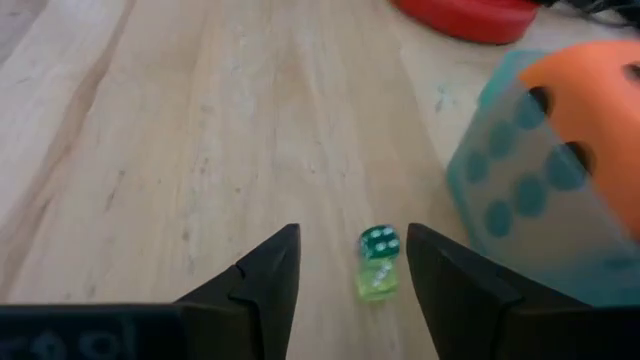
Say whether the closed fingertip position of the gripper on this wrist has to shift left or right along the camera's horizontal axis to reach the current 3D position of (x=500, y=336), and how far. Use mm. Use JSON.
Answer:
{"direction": "right", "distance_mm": 22}

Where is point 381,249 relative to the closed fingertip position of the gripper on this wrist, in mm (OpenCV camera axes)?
(15, 10, 30)

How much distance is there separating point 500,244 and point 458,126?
0.306ft

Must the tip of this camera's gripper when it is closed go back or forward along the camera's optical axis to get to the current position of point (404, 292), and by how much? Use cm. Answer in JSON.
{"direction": "forward", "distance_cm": 3.0}

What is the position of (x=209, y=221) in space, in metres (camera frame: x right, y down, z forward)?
(-0.049, 0.017, 0.141)

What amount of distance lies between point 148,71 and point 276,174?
0.099m

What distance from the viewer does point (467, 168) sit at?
0.158 meters

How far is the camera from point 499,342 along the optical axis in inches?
2.33

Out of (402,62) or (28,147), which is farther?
(402,62)

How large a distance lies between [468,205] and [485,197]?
1.4 centimetres

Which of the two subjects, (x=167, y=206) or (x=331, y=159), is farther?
(x=331, y=159)

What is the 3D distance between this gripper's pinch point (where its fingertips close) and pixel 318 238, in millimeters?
39

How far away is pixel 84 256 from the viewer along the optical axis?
0.404 feet

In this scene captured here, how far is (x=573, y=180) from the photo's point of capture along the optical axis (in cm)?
10.4

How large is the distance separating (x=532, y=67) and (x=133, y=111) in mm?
183

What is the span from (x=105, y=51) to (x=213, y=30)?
0.066 meters

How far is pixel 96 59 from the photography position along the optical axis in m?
0.181

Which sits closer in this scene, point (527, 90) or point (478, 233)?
point (527, 90)

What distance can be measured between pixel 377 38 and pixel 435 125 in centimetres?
9.1

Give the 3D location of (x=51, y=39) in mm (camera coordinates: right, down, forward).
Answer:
(-154, -82, 183)

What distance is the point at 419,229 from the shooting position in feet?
0.325

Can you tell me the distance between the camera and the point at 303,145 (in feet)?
0.572

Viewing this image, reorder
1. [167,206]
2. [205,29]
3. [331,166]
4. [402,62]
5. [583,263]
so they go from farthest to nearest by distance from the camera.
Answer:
[402,62] > [205,29] > [331,166] > [167,206] > [583,263]

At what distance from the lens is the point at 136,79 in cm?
17.8

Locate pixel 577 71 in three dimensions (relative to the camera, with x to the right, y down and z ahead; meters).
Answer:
(0.088, -0.038, 0.111)

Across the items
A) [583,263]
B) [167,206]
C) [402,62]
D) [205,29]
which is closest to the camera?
[583,263]

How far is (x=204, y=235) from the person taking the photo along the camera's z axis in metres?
0.137
